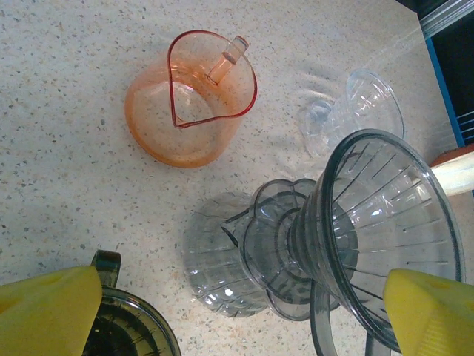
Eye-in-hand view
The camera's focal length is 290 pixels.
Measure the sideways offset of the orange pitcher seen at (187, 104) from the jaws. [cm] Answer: Just about 5.7 cm left.
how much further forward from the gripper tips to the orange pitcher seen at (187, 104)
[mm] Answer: Approximately 231 mm.
